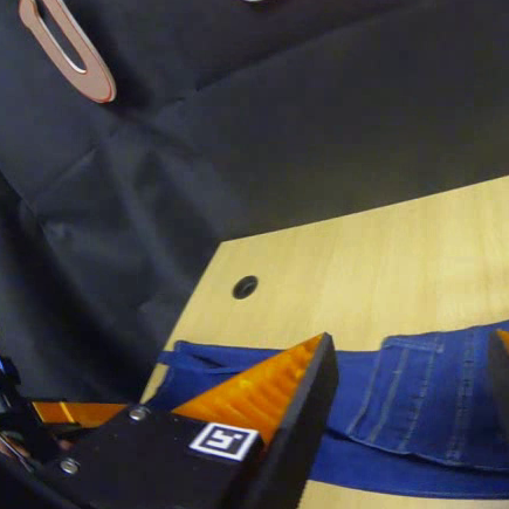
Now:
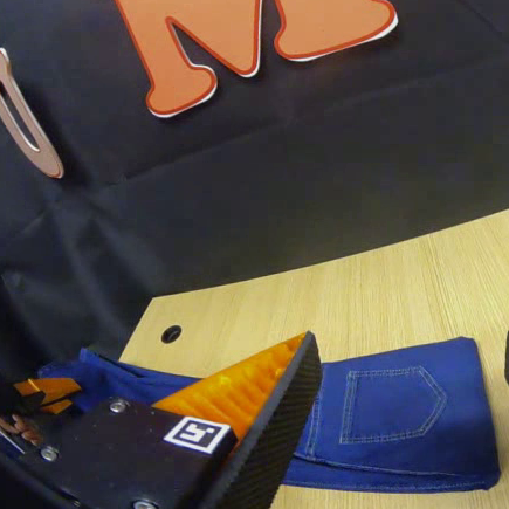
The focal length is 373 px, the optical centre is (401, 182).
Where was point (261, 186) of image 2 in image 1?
[382, 93]
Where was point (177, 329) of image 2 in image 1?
[252, 280]
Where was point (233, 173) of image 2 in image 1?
[346, 75]
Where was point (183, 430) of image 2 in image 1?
on the gripper
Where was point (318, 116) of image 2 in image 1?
[469, 0]
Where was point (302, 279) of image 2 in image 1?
[417, 214]
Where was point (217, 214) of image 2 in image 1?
[317, 132]
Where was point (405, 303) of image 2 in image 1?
out of view
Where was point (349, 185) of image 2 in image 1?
[495, 94]
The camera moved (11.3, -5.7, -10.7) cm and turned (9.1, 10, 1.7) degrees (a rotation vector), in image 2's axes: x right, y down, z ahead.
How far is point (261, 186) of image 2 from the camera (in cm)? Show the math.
In image 1: (382, 93)
Lens distortion: too large to triangulate
Depth ≈ 54.5 cm
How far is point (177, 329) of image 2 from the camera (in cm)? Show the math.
In image 1: (252, 280)
Lens distortion: too large to triangulate
Depth ≈ 59.8 cm
